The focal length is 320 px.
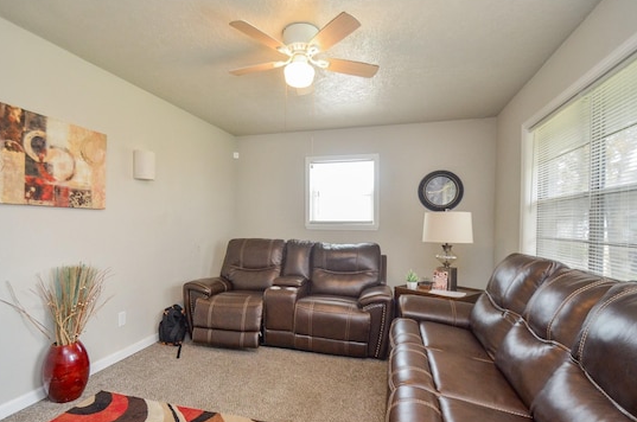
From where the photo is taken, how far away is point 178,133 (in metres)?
3.53

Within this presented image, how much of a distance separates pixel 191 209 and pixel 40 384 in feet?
6.94

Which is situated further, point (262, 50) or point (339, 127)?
point (339, 127)

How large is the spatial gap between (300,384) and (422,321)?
105cm

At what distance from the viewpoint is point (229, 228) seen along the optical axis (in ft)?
15.2

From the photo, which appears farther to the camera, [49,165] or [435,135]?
[435,135]

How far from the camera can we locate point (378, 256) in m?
3.65

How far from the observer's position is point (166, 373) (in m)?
2.48

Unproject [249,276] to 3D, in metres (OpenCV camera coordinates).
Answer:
(-0.80, 0.75, 3.61)

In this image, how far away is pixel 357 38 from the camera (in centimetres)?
221

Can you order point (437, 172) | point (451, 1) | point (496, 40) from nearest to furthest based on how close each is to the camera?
point (451, 1)
point (496, 40)
point (437, 172)

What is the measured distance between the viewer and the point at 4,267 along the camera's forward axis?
1.88 m

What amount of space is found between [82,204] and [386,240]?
3.37m

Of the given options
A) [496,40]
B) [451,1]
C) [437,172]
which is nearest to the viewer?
[451,1]

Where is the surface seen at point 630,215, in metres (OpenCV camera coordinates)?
(1.59, 0.02, 1.78)

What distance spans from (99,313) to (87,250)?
542mm

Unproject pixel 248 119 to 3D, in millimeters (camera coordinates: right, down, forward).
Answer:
(-899, -1160, 4012)

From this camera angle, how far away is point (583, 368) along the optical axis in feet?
4.05

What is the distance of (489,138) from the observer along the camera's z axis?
13.3ft

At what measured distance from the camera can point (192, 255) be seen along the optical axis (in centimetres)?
377

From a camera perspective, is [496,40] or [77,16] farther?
[496,40]

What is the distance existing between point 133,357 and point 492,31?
12.5ft

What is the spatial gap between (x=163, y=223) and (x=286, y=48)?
2231 millimetres
